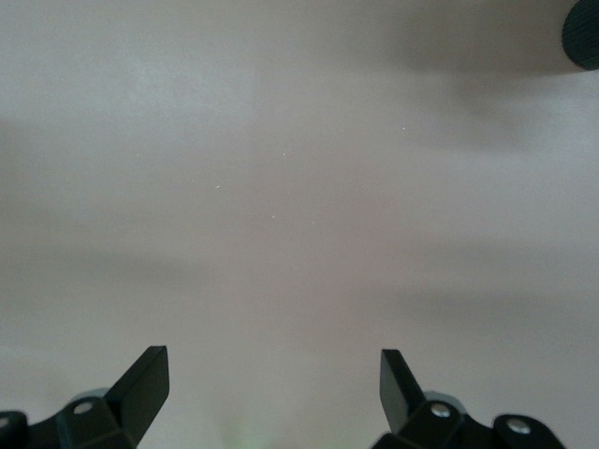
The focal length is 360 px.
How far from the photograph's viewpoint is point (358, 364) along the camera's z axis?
0.589 metres

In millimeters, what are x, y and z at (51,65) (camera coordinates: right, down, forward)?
(-368, -237, 528)

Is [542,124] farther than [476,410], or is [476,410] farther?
[476,410]

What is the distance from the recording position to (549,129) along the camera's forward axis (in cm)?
49.3

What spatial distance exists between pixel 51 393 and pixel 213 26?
0.685 meters

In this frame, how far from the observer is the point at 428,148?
51.1cm

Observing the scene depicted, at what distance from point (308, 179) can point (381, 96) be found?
153 millimetres

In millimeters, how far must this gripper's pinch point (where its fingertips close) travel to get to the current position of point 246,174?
405

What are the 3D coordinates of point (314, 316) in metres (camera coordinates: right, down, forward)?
(0.021, 0.145, 0.578)

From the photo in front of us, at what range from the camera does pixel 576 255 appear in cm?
52.5

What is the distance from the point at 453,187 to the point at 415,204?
0.059 metres

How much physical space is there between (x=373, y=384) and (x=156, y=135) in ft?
1.717

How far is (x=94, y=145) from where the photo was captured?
54.8 centimetres

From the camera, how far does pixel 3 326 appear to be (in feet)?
2.060

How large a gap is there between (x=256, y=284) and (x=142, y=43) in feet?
1.284

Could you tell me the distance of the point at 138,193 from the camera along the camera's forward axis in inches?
21.98

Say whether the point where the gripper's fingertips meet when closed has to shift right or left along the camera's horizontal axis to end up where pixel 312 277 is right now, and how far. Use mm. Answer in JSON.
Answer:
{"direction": "right", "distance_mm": 27}

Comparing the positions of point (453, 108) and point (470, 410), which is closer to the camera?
point (453, 108)

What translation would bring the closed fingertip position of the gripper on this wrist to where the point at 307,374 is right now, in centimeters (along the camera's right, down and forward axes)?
(2.0, 18.8, 43.7)

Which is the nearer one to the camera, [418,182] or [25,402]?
[418,182]

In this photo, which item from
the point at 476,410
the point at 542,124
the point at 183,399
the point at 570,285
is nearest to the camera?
the point at 542,124

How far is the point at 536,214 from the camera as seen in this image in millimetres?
518

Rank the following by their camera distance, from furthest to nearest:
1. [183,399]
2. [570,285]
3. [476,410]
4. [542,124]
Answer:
[183,399]
[476,410]
[570,285]
[542,124]

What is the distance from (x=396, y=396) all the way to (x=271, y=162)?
1.454 feet

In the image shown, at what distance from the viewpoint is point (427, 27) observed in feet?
1.570

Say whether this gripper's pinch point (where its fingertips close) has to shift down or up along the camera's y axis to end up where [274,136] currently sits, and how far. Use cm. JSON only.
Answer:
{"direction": "up", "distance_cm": 19.0}

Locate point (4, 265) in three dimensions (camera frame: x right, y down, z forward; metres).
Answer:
(-0.500, 0.066, 0.602)
